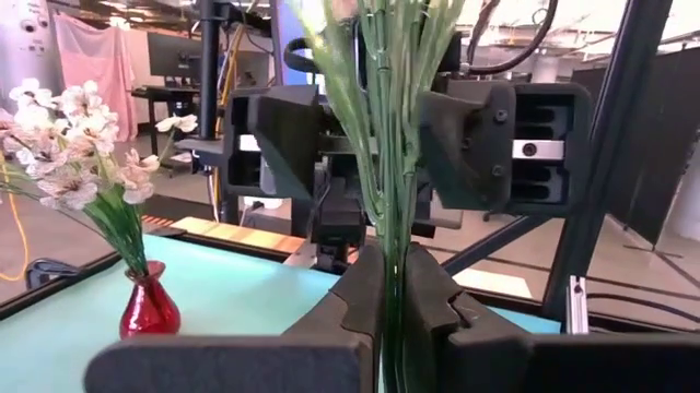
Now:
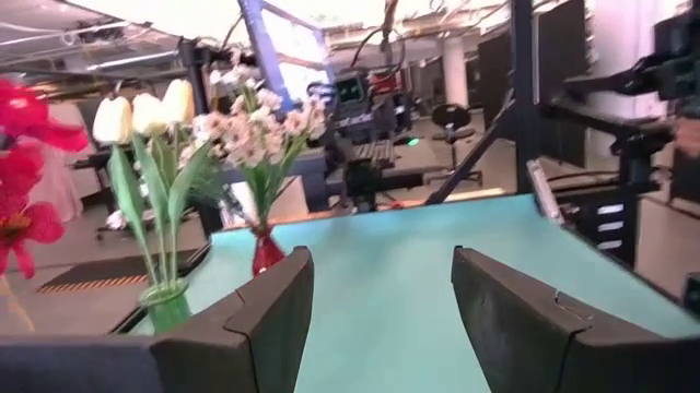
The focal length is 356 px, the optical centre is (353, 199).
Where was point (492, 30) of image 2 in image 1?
[596, 58]
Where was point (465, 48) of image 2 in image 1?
[559, 72]
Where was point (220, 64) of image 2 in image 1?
[244, 27]
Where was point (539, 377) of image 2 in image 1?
on the gripper
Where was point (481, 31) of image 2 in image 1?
[584, 57]
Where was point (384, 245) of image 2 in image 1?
hidden
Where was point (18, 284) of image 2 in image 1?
hidden
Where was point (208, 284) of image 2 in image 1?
[77, 312]
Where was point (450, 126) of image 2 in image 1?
hidden
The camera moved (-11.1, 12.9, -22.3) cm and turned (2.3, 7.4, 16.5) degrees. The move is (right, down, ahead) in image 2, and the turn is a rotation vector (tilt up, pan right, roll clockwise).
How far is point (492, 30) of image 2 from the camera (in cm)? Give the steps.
In image 1: (596, 58)
Lens distortion: small
Corrected for the turn = (596, 58) rotated by (-2.3, -7.4, -16.5) degrees = (488, 31)
Parallax in x = 488 - 492 = -4 px, too small to triangulate
Depth by eye: about 443.4 cm
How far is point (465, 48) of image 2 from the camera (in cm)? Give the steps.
In image 1: (559, 72)
Lens distortion: small
Corrected for the turn = (559, 72) rotated by (-2.3, -7.4, -16.5) degrees = (461, 51)
Parallax in x = 461 - 465 = -4 px, too small to triangulate
Depth by eye: about 455.0 cm
